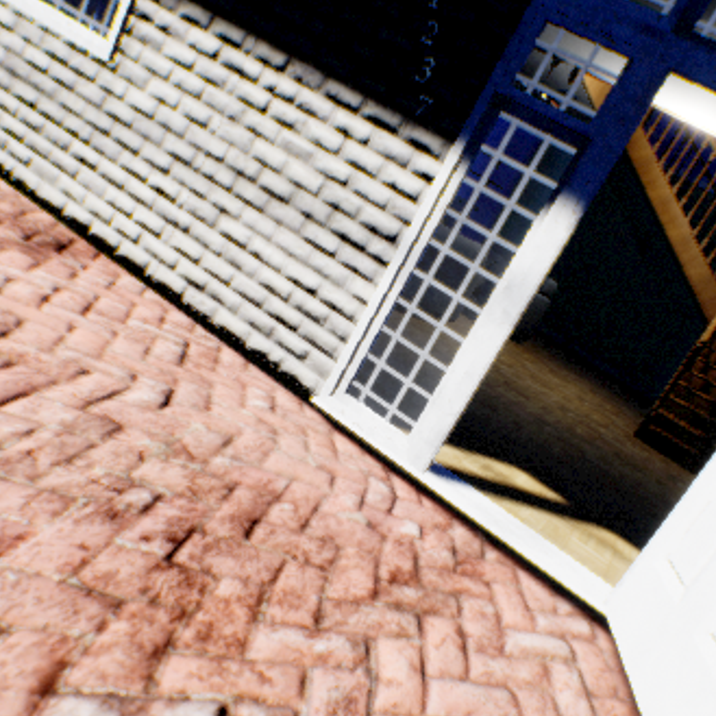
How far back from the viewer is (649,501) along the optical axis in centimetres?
546

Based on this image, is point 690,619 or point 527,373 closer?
point 690,619

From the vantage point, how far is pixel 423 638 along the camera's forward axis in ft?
7.95

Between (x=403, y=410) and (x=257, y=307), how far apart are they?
44.8 inches

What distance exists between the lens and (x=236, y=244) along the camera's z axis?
407 centimetres

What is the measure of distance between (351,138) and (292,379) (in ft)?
4.37

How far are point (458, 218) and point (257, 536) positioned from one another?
11158 mm

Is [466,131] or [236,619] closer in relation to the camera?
[236,619]

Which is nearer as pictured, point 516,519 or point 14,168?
point 516,519

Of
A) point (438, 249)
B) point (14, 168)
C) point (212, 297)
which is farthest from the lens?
point (438, 249)

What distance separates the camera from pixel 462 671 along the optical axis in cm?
236

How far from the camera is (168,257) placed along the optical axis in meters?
4.28

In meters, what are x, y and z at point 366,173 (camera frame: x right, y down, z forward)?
(0.05, -0.96, 3.70)

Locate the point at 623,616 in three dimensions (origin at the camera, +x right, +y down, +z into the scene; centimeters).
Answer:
(117, 115, 296)

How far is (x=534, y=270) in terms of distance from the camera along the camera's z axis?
3307 millimetres

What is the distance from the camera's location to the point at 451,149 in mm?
3476

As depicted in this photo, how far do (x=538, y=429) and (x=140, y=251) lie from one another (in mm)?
3432

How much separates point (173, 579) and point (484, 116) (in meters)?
2.57

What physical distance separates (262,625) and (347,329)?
6.47 ft

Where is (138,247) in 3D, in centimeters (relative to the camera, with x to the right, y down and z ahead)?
(-134, -67, 438)

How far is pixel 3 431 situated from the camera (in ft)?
7.53

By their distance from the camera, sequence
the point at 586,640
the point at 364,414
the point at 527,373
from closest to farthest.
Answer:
the point at 586,640, the point at 364,414, the point at 527,373

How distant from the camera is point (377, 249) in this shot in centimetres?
368
